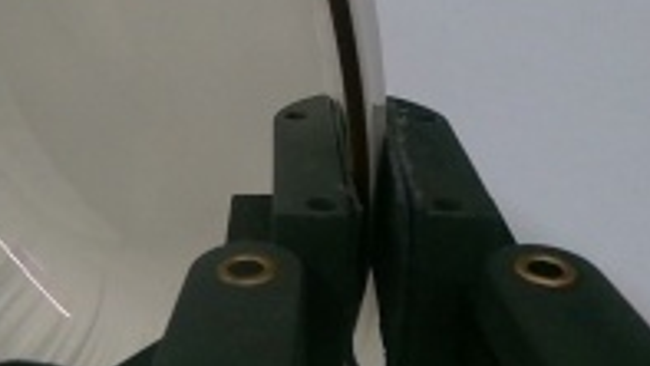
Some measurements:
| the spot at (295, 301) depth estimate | 3in. |
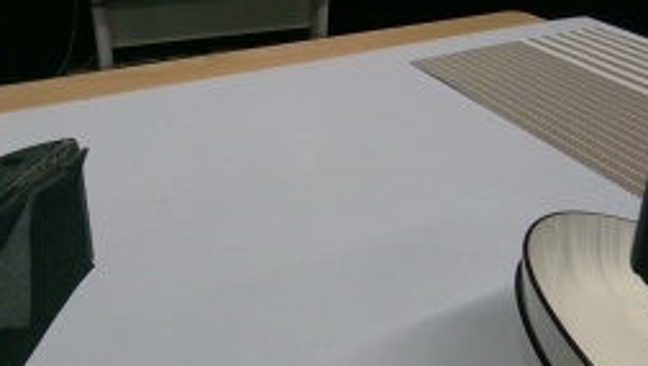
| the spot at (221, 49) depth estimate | 72in. |
